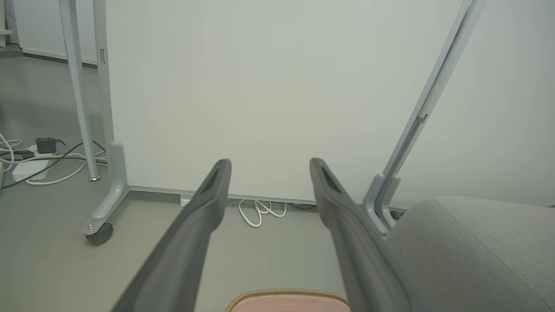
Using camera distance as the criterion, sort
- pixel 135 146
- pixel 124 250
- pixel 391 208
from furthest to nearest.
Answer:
pixel 391 208, pixel 135 146, pixel 124 250

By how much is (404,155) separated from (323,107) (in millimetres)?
406

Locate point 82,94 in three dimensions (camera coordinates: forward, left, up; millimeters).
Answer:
(696, 667, 188)

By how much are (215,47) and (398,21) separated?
531 mm

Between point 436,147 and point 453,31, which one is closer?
point 453,31

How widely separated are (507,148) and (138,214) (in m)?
1.50

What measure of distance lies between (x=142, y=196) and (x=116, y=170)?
0.532 ft

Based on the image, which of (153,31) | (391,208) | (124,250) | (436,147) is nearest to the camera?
(153,31)

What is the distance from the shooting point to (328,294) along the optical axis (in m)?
0.45

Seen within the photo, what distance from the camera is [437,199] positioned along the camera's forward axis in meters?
0.57

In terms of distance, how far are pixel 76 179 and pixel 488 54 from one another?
5.139ft

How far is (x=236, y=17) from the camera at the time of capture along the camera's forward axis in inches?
21.62

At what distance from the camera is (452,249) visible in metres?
0.46

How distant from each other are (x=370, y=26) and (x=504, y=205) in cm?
63.1

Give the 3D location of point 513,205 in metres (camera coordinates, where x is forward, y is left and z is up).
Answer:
(0.571, -0.677, -0.161)

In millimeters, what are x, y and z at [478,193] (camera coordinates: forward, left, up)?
(980, -962, -215)

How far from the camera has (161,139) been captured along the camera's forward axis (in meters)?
0.67

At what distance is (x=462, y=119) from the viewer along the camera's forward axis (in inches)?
30.74

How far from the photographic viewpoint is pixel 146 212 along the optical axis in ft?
2.41

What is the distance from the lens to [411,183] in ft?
2.96

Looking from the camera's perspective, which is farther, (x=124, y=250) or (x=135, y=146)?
(x=135, y=146)

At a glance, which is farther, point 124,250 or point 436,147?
point 436,147

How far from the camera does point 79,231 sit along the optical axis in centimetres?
61.8
